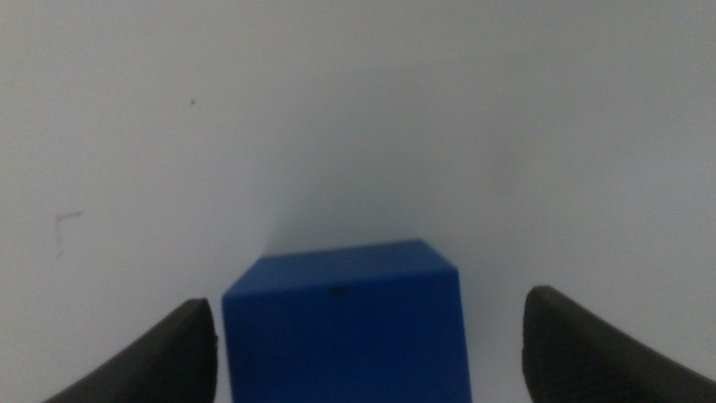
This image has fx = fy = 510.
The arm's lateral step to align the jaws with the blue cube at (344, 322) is 0.7cm to the left.
